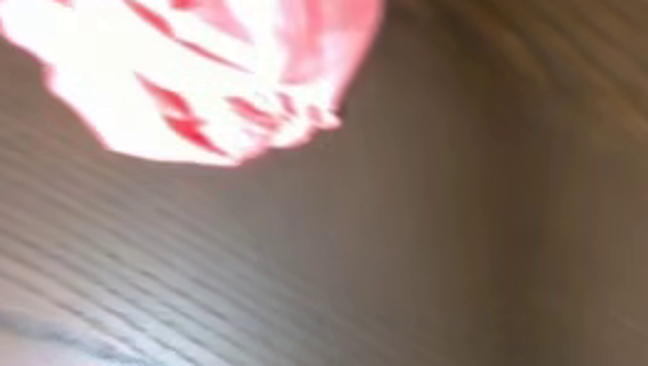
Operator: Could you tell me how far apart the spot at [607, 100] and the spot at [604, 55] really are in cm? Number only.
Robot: 2
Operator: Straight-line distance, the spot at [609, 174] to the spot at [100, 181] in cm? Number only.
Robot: 22
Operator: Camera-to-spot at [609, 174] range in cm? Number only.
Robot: 36
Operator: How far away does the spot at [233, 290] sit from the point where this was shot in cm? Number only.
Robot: 35
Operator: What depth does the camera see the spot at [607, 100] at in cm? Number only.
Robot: 35
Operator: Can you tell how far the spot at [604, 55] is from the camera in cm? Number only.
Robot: 35
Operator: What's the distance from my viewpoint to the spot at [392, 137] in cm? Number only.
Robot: 35
